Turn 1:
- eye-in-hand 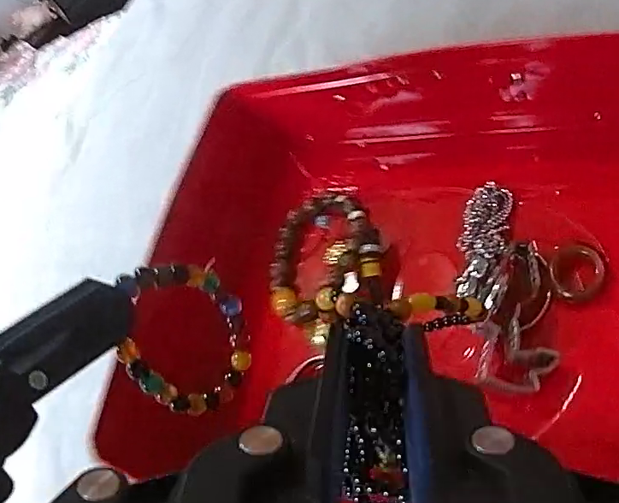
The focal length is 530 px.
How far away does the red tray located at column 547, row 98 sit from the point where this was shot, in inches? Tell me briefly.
Around 9.4in.
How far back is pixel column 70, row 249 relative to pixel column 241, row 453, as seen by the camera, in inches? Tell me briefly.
14.2in.
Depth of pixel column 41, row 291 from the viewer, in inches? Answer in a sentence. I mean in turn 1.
It's about 17.3in away.
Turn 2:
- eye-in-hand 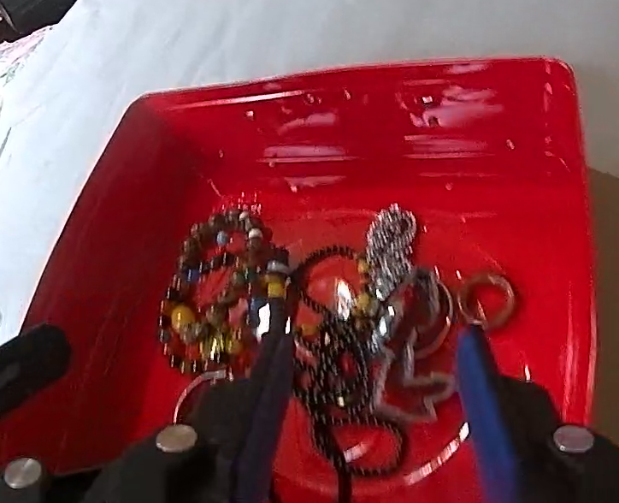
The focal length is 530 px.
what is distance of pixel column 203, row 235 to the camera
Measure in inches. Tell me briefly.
Looks like 12.0in.
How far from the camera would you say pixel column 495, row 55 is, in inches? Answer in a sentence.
The depth is 12.2in.
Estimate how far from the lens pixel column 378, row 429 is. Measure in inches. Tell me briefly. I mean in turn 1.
4.6in, roughly.
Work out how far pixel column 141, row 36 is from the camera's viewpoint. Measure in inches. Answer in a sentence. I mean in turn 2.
It's about 19.4in away.
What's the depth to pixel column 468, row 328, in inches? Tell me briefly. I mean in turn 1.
Roughly 9.4in.
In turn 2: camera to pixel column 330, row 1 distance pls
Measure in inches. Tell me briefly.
16.0in or so.
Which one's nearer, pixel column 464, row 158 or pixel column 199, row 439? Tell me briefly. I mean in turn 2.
Pixel column 199, row 439.
